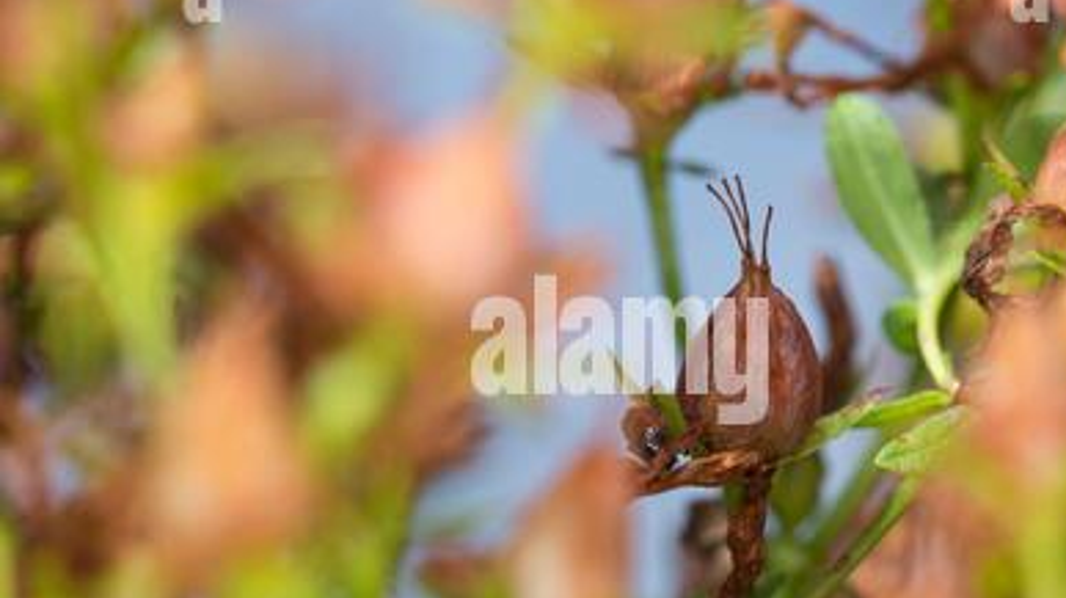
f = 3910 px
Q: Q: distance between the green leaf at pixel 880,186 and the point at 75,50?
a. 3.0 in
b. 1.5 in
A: b
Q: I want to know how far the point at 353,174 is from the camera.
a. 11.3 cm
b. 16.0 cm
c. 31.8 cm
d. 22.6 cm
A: b
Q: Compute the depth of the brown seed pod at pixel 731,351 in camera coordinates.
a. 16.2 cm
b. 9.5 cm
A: a
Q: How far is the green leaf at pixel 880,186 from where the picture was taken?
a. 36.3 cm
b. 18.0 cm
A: b
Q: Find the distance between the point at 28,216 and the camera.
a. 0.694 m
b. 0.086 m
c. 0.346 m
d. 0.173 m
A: d
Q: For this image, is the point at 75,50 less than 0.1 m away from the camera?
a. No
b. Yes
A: a
